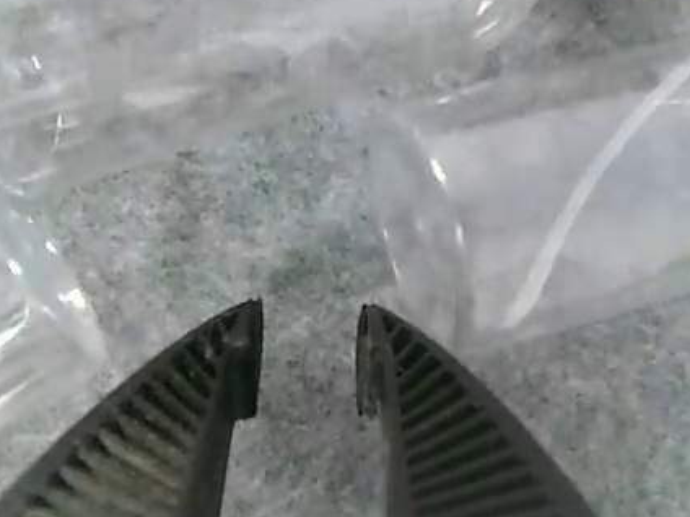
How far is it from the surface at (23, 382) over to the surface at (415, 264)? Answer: 7.5 cm or so.
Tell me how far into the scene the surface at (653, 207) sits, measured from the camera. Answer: It's 14.7 cm away.
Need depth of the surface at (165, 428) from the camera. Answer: Roughly 9.9 cm.
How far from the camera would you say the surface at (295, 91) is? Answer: Around 14.0 cm.
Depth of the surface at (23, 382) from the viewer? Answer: Maybe 13.4 cm.
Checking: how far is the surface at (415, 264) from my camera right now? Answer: The depth is 14.2 cm.
